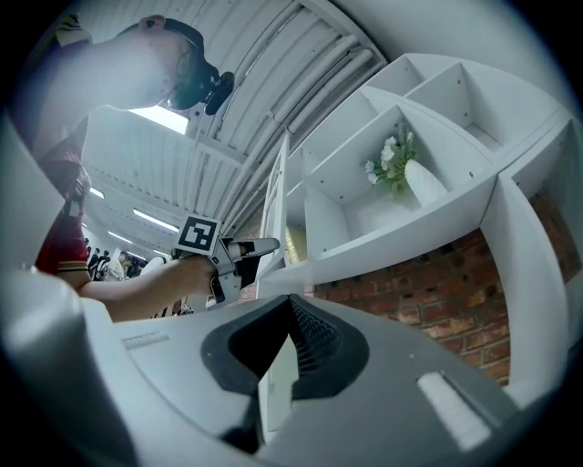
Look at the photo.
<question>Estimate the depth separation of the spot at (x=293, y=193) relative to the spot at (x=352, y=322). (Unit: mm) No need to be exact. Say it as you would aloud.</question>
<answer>four hundred ninety-six millimetres</answer>
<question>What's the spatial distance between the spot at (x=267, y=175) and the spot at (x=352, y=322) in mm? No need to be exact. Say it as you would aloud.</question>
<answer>one thousand seven hundred nineteen millimetres</answer>
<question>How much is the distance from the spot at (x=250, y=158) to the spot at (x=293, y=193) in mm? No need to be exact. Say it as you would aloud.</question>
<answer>one thousand ninety-eight millimetres</answer>
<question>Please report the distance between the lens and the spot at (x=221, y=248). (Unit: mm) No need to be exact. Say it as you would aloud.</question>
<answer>two hundred five millimetres</answer>
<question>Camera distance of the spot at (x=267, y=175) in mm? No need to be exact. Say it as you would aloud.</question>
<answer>one thousand five hundred ninety-seven millimetres</answer>
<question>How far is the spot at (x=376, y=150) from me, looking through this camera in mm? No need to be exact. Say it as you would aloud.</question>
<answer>three hundred seventy-nine millimetres</answer>
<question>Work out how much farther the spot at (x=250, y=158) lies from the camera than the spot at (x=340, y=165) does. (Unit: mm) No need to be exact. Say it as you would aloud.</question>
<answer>nine hundred ten millimetres</answer>
